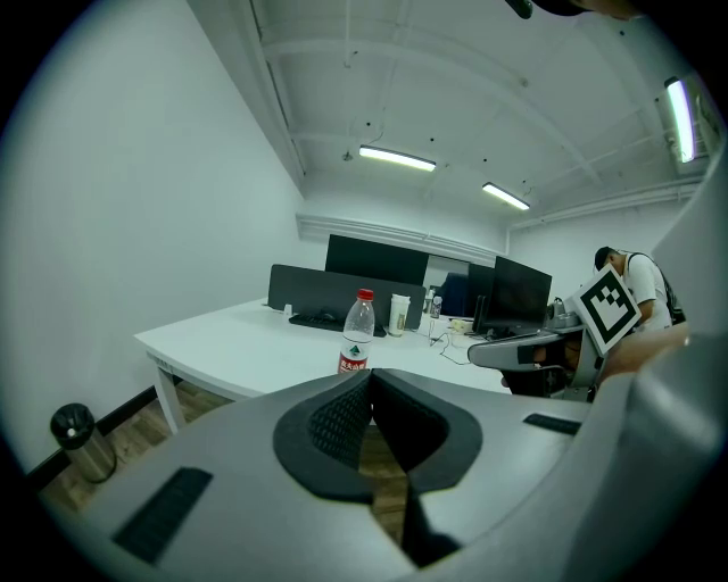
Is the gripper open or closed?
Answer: The gripper looks nearly closed, with its finger tips together and nothing held between them.
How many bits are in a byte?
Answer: Eight bits
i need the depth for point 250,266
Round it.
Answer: 6ft
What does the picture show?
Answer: A fisheye view past a gripper's black fingers shows a white office desk with a red-capped bottle, a tall white cup and monitors, with a person off to the right.
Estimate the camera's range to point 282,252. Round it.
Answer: 9ft
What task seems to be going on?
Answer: Reaching for a plastic bottle
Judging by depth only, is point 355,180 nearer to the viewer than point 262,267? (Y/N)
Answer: N
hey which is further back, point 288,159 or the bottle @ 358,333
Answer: point 288,159
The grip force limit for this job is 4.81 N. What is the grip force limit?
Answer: The grip force limit is 4.81 N.
